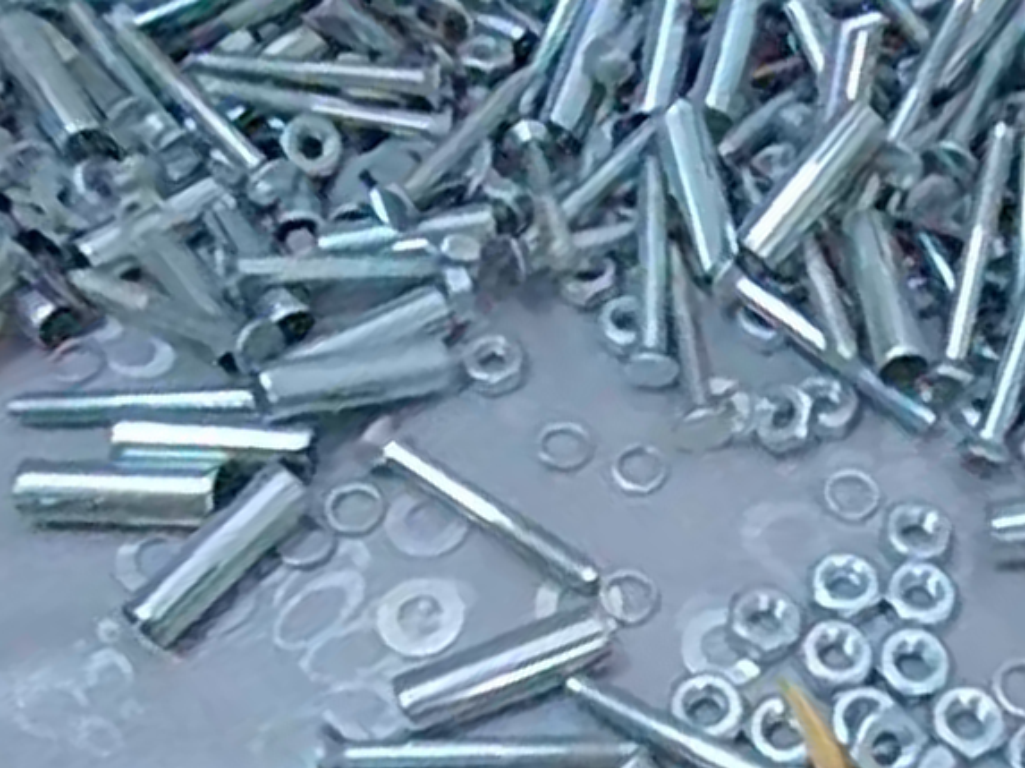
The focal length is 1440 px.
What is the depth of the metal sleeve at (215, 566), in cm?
27.4
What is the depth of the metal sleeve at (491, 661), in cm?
26.1
